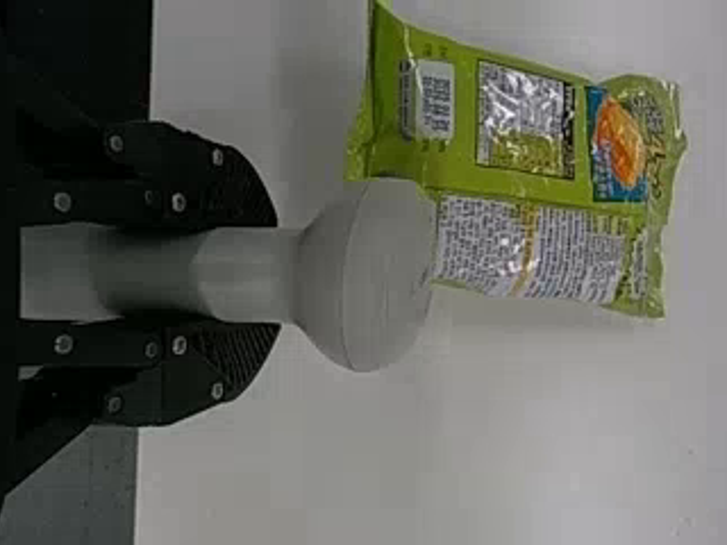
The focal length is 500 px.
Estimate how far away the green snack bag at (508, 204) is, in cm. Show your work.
True size ≈ 13.3 cm
Endpoints: (494, 296), (531, 65)
Size in pixels = √((531 − 494)² + (296 − 65)²) = 234 px
Depth = focal length × true size ÷ size in pixels = 500 × 13.3 ÷ 234 = 28.4 cm
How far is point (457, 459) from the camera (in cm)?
31.8
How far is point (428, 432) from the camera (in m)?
0.311
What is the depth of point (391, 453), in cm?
30.2
